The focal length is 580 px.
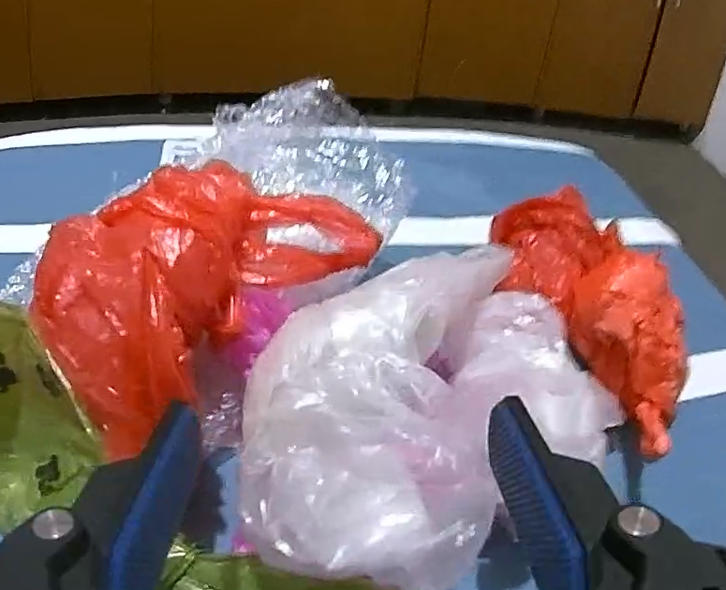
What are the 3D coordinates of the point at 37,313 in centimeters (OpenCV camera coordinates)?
(-10.6, 0.7, 16.6)

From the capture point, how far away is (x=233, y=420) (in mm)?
206

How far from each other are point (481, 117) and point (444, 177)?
4.722 feet

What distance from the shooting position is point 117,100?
1582 millimetres

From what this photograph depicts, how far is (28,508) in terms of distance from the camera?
165mm

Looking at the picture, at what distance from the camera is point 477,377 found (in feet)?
0.59

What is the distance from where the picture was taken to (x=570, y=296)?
0.25 metres

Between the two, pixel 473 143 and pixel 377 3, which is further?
pixel 377 3

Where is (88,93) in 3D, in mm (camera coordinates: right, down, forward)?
(-793, -579, 1457)

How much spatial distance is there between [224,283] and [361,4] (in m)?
1.47

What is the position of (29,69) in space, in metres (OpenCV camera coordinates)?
(-0.960, -0.642, 1.364)

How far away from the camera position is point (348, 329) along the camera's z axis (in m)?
0.15

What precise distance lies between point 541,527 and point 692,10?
205.3cm

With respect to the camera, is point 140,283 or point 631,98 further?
point 631,98

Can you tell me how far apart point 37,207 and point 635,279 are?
0.33m

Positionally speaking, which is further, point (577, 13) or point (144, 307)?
point (577, 13)

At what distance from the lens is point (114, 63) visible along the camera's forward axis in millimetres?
1416

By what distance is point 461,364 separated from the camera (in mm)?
187

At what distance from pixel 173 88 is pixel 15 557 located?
1.65 meters

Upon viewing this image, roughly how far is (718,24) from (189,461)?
2.17 metres

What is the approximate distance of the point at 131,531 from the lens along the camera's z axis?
7.5 centimetres

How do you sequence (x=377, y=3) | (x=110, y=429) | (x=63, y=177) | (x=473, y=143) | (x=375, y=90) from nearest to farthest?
1. (x=110, y=429)
2. (x=63, y=177)
3. (x=473, y=143)
4. (x=377, y=3)
5. (x=375, y=90)

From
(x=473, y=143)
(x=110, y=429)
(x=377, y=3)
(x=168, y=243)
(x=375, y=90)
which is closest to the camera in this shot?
(x=110, y=429)
